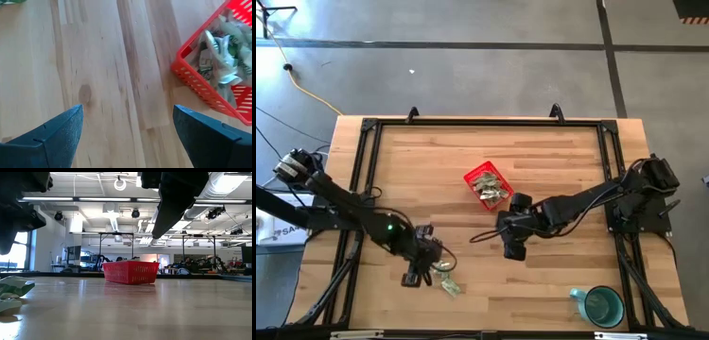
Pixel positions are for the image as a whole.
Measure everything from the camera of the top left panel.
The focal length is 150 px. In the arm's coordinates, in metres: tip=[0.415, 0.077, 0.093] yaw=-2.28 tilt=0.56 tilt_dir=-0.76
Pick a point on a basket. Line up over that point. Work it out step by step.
Basket: pixel (216, 74)
Going straight down, the gripper lands at: (121, 112)
Gap right in the picture ~ 0.111 m
Gap up in the picture ~ 0.045 m
Picture right, in the arm's axes = (cos(yaw), sin(yaw)) = (cos(-2.28), sin(-2.28)) = (-0.651, -0.759)
Picture up, in the arm's axes = (-sin(yaw), cos(yaw)) = (0.759, -0.651)
Move = gap right * picture right + gap up * picture up = 0.111 * (-0.651, -0.759) + 0.045 * (0.759, -0.651) = (-0.038, -0.114) m
New position = tip + move = (0.415, 0.077) + (-0.038, -0.114) = (0.377, -0.037) m
Distance to move = sqrt((-0.038)**2 + (-0.114)**2) = 0.120 m
Lined up to begin with (within 0.02 m)? 0.120 >= 0.02, so no
